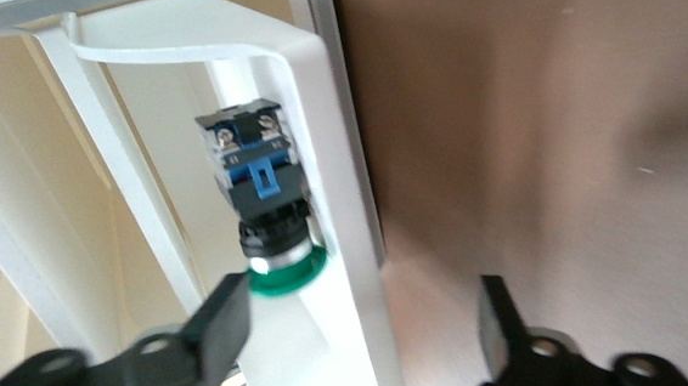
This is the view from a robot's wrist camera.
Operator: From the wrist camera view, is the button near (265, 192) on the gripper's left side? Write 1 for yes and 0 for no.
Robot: 1
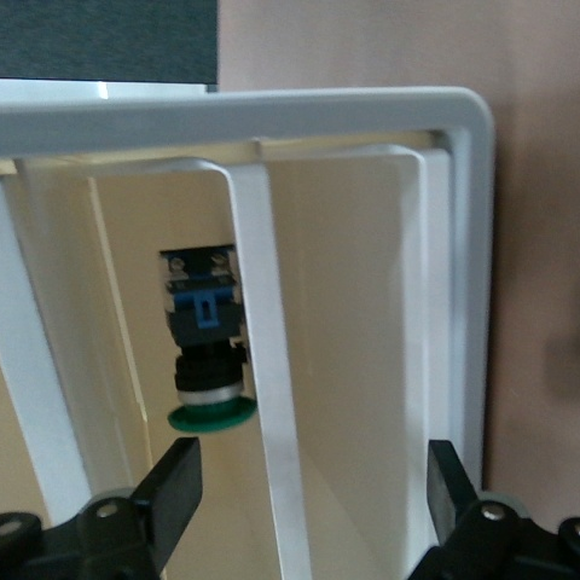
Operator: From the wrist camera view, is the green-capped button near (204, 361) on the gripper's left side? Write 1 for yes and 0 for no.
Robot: 1
